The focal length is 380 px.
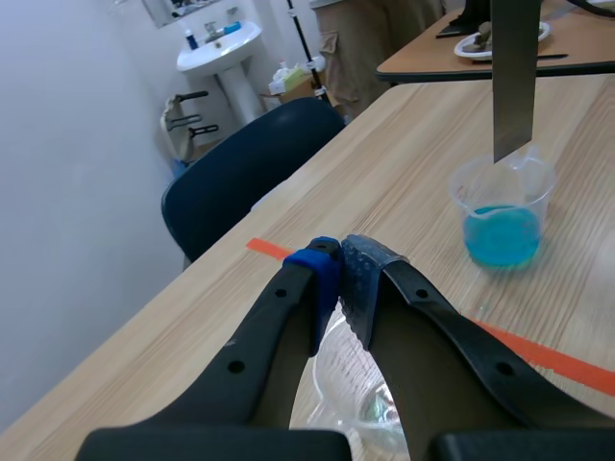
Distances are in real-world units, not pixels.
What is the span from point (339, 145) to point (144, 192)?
3.315 feet

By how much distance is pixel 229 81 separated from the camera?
2299 mm

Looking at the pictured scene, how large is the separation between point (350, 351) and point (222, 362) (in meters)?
0.265

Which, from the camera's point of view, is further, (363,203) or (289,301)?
(363,203)

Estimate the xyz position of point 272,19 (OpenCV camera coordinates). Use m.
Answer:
(-0.221, -1.282, 2.193)

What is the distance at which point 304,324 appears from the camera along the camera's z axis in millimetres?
98

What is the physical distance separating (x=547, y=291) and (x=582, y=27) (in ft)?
2.205

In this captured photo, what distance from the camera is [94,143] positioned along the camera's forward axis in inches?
58.31

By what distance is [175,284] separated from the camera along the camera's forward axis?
574mm

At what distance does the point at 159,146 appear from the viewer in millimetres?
2030

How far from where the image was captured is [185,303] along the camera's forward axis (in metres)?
0.534

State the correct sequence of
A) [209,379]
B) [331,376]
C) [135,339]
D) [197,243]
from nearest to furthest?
[209,379] < [331,376] < [135,339] < [197,243]

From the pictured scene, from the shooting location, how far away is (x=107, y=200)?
1220mm

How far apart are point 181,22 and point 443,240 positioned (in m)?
2.401

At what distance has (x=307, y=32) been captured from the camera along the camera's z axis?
1827 mm

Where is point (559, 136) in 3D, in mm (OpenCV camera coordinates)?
(346, -141, 518)

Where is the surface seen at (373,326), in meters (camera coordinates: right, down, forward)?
(0.018, 0.025, 0.109)

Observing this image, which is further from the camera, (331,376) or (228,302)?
(228,302)

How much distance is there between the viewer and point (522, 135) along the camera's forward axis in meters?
0.327

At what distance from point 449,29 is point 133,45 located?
1.905 meters

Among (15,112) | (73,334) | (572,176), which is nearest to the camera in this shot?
(572,176)

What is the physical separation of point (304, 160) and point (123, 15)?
6.476ft
